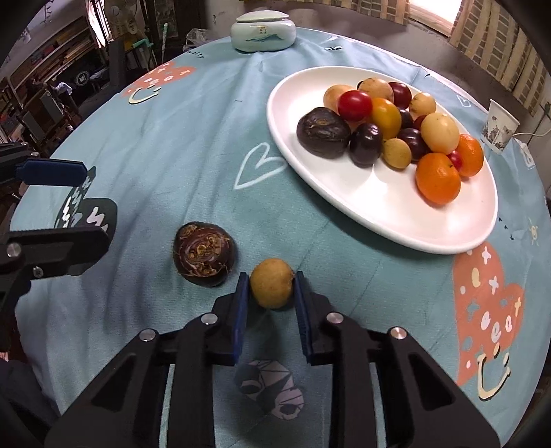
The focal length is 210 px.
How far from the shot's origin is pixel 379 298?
0.120 m

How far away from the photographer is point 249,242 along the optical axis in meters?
0.142

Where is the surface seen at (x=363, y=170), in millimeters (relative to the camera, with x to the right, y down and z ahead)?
(75, -46, 161)

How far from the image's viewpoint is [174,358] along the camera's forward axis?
2.49 inches

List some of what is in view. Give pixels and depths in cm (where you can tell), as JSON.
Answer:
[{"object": "blue tablecloth", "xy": [193, 145], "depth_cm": 18.9}, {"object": "loose dark fruit", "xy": [204, 254], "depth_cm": 12.2}, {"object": "small tan longan", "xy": [271, 283], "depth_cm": 10.9}, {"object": "white plate", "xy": [362, 207]}]

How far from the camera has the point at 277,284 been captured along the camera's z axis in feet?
0.358

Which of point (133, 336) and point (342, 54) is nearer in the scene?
point (133, 336)

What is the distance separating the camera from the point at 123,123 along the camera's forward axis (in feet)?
0.728

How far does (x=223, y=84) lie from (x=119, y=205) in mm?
211

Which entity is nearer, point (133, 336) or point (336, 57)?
point (133, 336)

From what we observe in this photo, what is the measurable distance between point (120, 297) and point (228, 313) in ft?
0.344

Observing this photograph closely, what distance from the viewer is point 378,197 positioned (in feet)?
0.488

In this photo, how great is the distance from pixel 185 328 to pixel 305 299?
0.055m

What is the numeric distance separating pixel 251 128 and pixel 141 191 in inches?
4.75

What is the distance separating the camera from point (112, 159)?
0.618 ft

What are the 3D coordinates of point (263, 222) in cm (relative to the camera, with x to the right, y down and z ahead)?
(-0.6, -0.2, 14.7)

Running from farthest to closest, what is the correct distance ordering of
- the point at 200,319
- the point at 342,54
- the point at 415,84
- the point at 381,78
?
the point at 342,54 > the point at 415,84 > the point at 381,78 > the point at 200,319

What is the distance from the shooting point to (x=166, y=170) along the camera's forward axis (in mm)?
175
